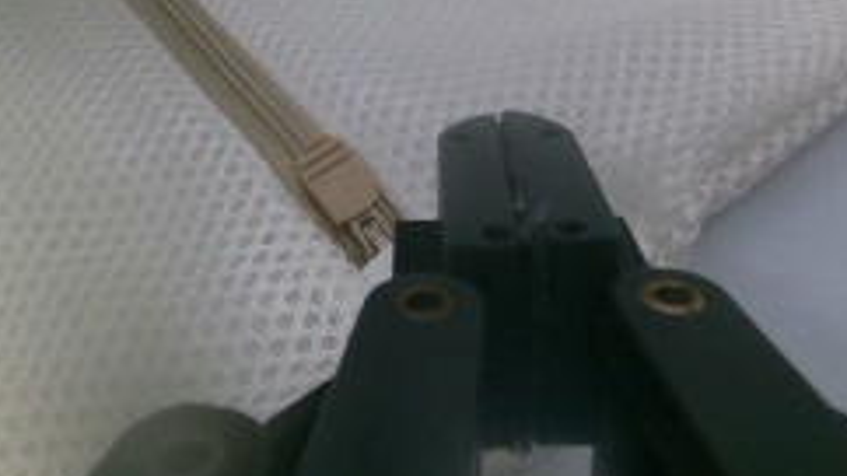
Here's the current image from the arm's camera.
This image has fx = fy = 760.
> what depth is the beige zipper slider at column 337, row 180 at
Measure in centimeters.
12.5 centimeters
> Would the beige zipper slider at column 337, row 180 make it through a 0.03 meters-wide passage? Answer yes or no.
yes
